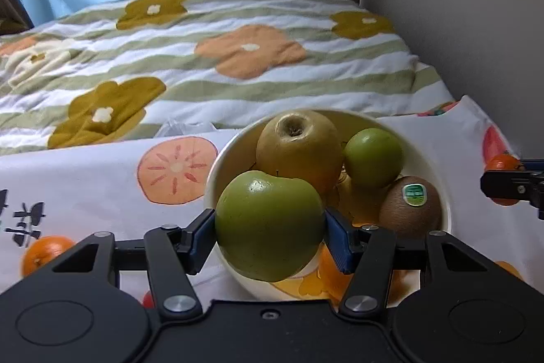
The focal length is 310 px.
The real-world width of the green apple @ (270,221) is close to 4.8 centimeters.
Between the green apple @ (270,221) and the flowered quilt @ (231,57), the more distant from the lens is the flowered quilt.
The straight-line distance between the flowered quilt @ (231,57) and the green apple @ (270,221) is 69.9 centimeters.
